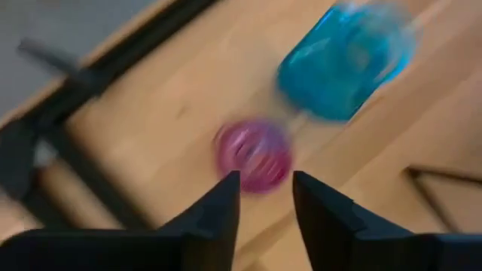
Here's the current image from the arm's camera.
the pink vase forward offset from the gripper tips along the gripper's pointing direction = 5.4 inches
